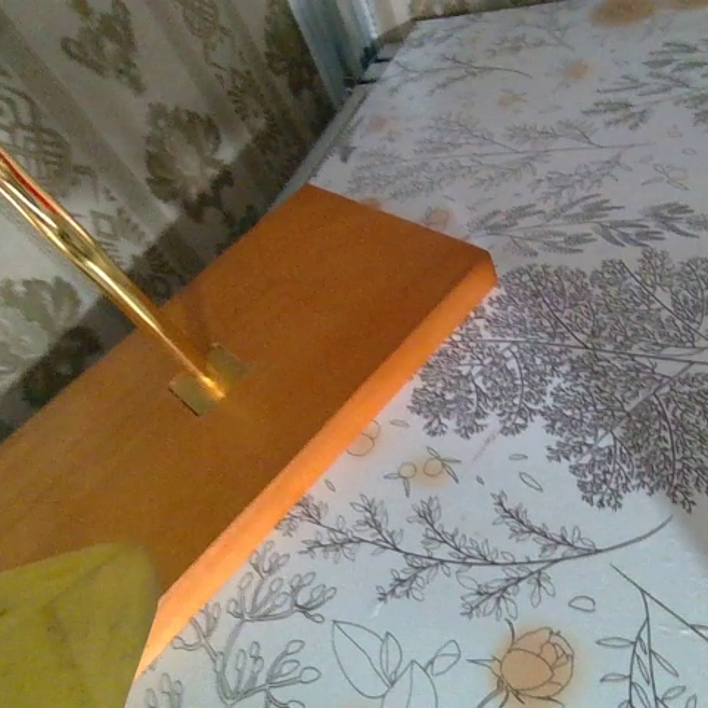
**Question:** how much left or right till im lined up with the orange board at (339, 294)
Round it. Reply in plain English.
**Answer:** The left/right gap between the gripper fingers and the orange board measures 4 centimeters left.

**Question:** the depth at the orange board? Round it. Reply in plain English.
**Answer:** The range from the camera to the orange board is 23 centimeters.

